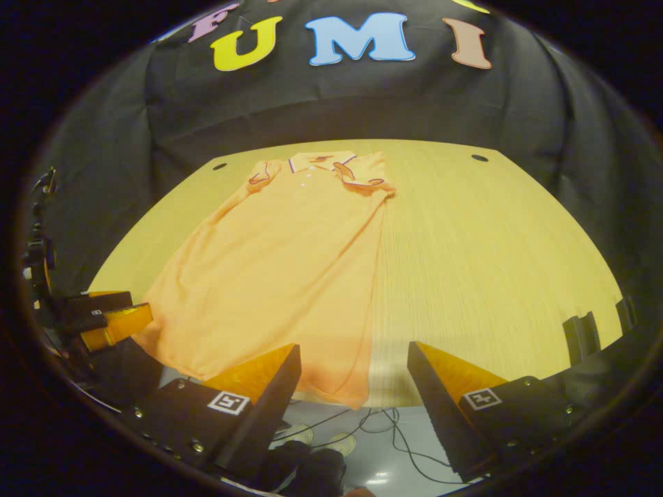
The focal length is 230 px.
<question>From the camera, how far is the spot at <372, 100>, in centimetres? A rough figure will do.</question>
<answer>It's 56 centimetres away.</answer>
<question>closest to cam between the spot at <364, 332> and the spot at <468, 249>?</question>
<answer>Pretty sure it's the spot at <364, 332>.</answer>
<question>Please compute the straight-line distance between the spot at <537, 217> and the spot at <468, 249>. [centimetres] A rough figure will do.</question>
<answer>I get 23 centimetres.</answer>
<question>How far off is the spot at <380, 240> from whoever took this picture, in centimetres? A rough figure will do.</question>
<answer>Roughly 29 centimetres.</answer>
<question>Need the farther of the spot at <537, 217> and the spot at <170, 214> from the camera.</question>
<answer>It would be the spot at <170, 214>.</answer>
